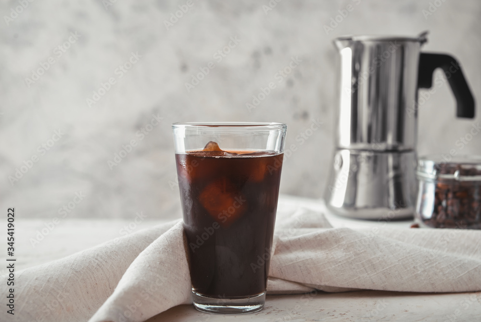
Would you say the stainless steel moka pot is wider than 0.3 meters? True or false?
False.

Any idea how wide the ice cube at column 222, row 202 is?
0.032 meters

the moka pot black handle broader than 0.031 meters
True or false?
True.

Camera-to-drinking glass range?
The camera is 0.513 meters from the drinking glass.

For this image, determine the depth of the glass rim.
That's 0.512 meters.

